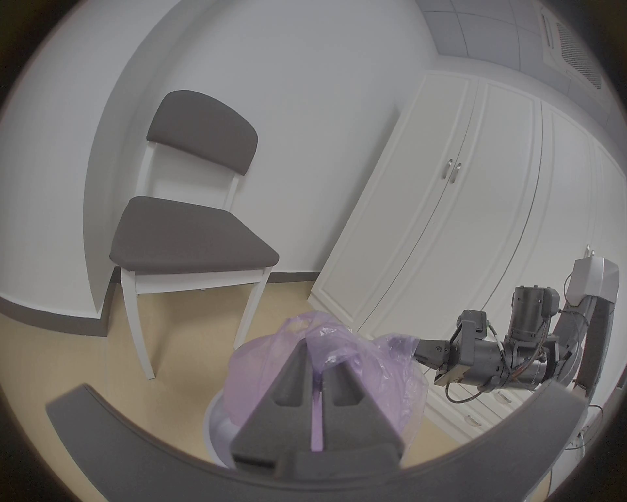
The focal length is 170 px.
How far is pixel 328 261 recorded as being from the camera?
3.373 ft

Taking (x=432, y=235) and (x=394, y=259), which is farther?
(x=394, y=259)

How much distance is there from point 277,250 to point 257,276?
0.566 m

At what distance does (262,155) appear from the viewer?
66.0 cm

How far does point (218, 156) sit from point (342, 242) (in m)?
0.743

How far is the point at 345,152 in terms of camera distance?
94.0 centimetres

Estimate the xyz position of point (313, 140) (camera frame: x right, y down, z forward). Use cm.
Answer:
(0.6, -57.3, 77.0)

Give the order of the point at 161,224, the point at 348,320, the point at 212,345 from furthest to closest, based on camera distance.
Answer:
1. the point at 348,320
2. the point at 212,345
3. the point at 161,224

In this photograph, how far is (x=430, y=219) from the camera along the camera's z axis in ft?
2.179

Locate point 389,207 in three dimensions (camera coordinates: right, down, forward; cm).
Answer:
(39.0, -22.8, 79.9)

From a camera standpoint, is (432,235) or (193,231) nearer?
(193,231)

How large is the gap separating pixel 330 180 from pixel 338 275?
22.46 inches

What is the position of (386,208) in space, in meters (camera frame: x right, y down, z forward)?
(0.376, -0.223, 0.809)

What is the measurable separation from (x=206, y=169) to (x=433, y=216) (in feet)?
3.200

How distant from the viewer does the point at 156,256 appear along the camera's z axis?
0.708 feet

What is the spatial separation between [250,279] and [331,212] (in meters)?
0.847

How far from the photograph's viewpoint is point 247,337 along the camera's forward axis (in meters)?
0.651

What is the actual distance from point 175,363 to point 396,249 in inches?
39.38

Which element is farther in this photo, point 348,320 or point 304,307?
point 304,307

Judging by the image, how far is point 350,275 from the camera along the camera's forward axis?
91.8cm

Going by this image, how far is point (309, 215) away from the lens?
103.1 cm

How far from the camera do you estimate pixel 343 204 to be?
1184 mm

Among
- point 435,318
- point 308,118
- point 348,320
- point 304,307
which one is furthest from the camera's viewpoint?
point 304,307
